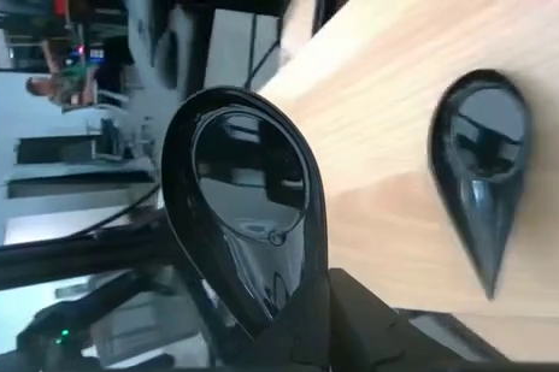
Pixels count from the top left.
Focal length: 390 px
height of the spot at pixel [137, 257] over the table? About 0.11 m
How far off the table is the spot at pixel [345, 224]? About 0.00 m
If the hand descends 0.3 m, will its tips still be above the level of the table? No
